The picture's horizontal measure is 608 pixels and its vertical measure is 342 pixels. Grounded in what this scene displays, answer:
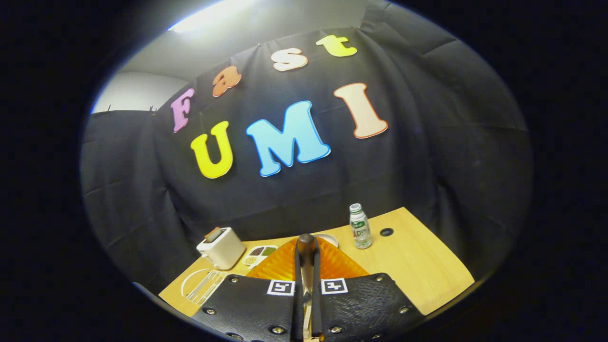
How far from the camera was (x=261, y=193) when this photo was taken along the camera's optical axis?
0.770 meters

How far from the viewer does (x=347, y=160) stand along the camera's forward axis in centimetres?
67.8

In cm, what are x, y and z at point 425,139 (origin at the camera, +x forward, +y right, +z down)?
(57.1, 56.3, -20.6)

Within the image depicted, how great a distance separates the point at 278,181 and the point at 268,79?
660 mm

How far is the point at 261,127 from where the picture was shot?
731 mm

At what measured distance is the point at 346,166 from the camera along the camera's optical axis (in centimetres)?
68.4

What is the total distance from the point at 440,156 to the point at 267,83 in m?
0.983

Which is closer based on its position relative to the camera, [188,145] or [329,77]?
[329,77]

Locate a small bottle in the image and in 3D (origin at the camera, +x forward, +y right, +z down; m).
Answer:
[361, 227], at (0.447, 0.166, 0.180)

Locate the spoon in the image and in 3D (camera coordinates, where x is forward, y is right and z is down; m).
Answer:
[306,246], at (0.109, -0.001, 0.061)

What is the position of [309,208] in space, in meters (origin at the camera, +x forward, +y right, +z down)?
(0.743, 0.005, 0.173)

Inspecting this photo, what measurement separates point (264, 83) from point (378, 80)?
0.610 m

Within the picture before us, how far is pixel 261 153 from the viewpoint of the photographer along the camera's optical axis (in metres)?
0.746

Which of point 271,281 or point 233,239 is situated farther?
point 233,239

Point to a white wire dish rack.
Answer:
(203, 284)

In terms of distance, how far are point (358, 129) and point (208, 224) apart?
3.608ft

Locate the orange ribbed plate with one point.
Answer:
(334, 265)

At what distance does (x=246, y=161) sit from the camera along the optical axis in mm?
763

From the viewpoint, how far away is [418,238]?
0.400m

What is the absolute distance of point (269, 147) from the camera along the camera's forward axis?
73.6 centimetres

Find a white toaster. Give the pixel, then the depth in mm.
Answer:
(222, 246), 547 mm

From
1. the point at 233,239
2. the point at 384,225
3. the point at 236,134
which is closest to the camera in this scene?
the point at 384,225

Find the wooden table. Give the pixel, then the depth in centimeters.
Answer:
(418, 266), 28.2 centimeters
